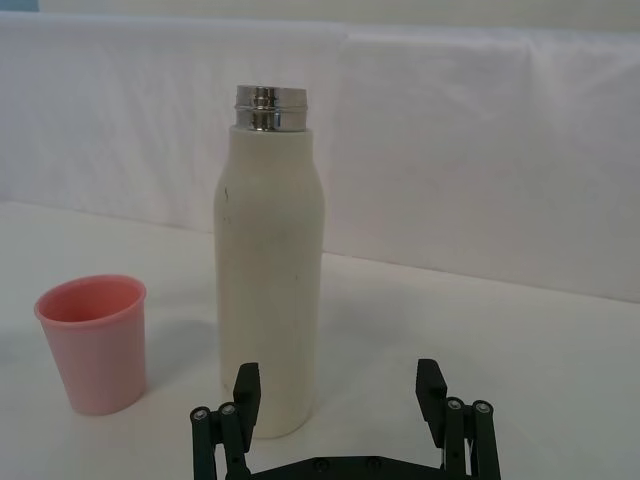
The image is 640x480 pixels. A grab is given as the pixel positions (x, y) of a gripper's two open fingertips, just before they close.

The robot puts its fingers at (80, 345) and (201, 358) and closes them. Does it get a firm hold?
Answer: No

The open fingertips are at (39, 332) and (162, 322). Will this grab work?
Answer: Yes

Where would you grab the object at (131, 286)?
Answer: [[23, 351], [164, 317]]

